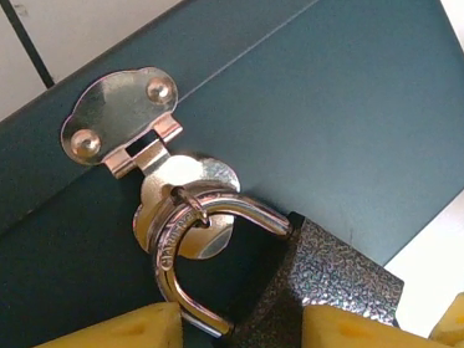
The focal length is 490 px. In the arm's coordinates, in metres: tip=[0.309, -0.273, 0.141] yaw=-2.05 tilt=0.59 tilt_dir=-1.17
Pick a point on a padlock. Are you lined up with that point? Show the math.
Padlock: pixel (326, 293)
Spot straight below the gripper: (241, 328)
Error right in the image ~ 0.016 m
Error up in the image ~ 0.007 m
Image right, in the arm's axes = (cos(yaw), sin(yaw)) = (cos(-2.05), sin(-2.05)) = (-0.461, -0.887)
Image up, in the arm's axes = (-sin(yaw), cos(yaw)) = (0.887, -0.461)
Move = error right * image right + error up * image up = 0.016 * (-0.461, -0.887) + 0.007 * (0.887, -0.461) = (-0.001, -0.017) m
Goal = tip + move = (0.309, -0.273) + (-0.001, -0.017) = (0.308, -0.290) m
Distance to move = sqrt((-0.001)**2 + (-0.017)**2) = 0.017 m
Lined up (within 0.02 m)? 0.017 < 0.02, so yes
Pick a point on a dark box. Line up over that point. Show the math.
Dark box: pixel (336, 72)
Spot straight below the gripper: (241, 328)
Error right in the image ~ 0.025 m
Error up in the image ~ 0.051 m
Image right, in the arm's axes = (cos(yaw), sin(yaw)) = (cos(-2.05), sin(-2.05)) = (-0.461, -0.887)
Image up, in the arm's axes = (-sin(yaw), cos(yaw)) = (0.887, -0.461)
Move = error right * image right + error up * image up = 0.025 * (-0.461, -0.887) + 0.051 * (0.887, -0.461) = (0.034, -0.046) m
Goal = tip + move = (0.309, -0.273) + (0.034, -0.046) = (0.343, -0.319) m
Distance to move = sqrt(0.034**2 + (-0.046)**2) = 0.057 m
Lined up before moving (within 0.02 m)? 0.057 >= 0.02, so no
